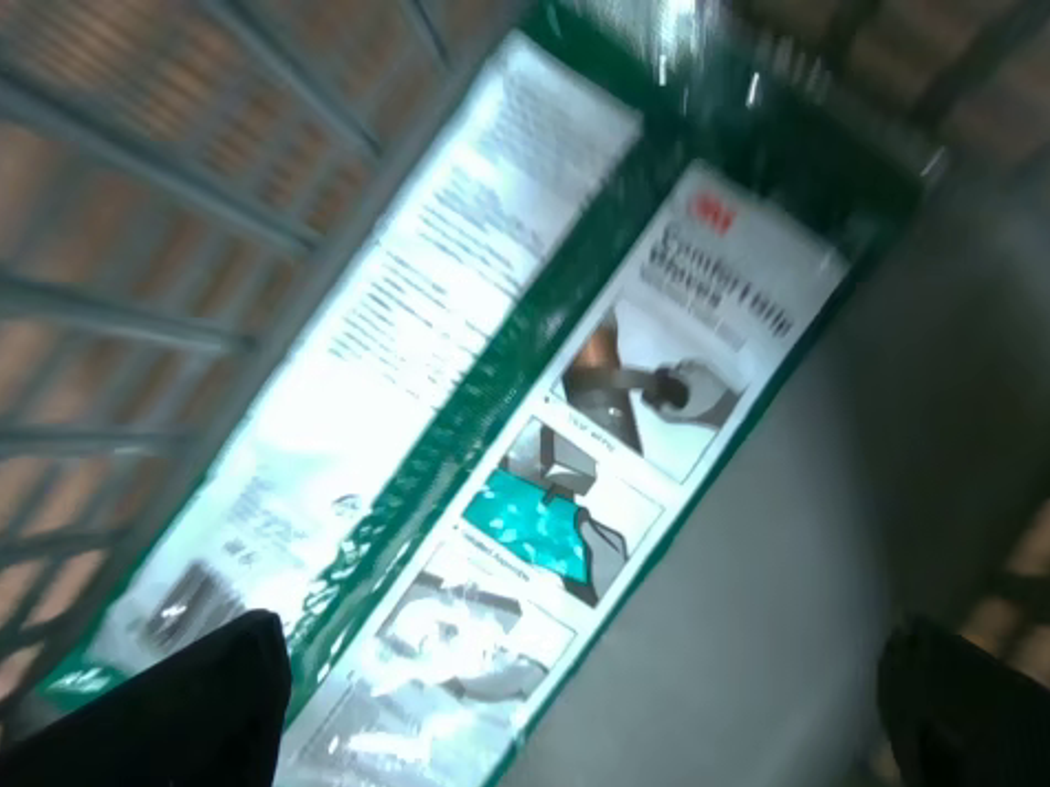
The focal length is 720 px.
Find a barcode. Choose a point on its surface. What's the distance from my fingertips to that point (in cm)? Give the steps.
Where the fingertips would meet: at (571, 651), depth: about 9.5 cm
Barcode: at (204, 605), depth: about 22.1 cm
Forward = object depth - fingertip depth = 22.1 - 9.5 = 12.6 cm
Right of the fingertips: about -11.5 cm
Down from the fingertips: about 3.1 cm
Distance = sqrt(forward^2 + right^2 + down^2) = sqrt(12.6^2 + (-11.5)^2 + 3.1^2) = 17.3 cm
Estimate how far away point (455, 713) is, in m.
0.22
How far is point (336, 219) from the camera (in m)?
0.21
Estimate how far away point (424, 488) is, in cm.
22.0
